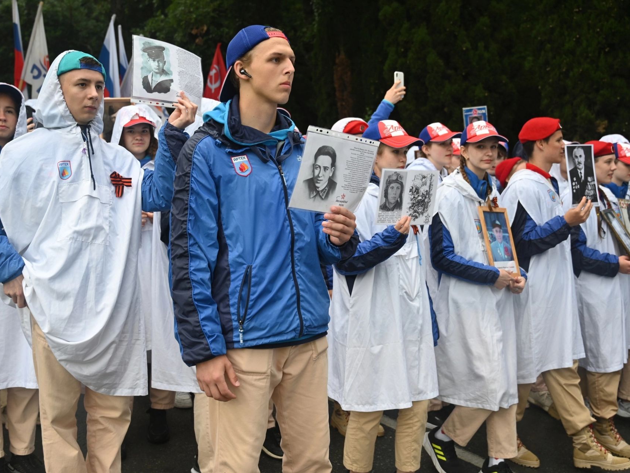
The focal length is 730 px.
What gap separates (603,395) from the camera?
5520 mm

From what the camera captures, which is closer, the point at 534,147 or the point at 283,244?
the point at 283,244

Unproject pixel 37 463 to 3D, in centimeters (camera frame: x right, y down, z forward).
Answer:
(-168, 138, 443)

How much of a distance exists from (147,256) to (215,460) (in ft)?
8.40

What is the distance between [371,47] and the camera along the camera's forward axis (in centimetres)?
1303

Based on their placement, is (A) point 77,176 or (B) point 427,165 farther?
(B) point 427,165

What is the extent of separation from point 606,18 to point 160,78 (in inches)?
279

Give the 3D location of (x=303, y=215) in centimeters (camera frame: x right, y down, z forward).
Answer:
(-4, -8, 286)

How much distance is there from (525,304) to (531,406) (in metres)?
1.63

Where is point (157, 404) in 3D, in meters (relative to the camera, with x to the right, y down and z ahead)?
(-1.14, 1.21, 5.28)

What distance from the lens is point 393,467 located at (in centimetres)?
489

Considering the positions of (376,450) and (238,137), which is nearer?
(238,137)

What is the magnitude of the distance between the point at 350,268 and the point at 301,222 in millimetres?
1338

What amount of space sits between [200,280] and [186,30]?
15.2 m

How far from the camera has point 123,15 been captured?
19413 mm

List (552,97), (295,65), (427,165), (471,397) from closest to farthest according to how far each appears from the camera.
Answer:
1. (471,397)
2. (427,165)
3. (552,97)
4. (295,65)

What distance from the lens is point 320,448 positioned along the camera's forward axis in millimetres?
2891

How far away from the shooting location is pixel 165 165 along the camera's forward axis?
3438 millimetres

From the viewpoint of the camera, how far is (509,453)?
4600mm

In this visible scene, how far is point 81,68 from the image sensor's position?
360cm

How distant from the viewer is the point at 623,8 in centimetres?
917

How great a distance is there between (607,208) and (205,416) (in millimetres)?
3571

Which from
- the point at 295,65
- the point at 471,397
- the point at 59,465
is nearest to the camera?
the point at 59,465
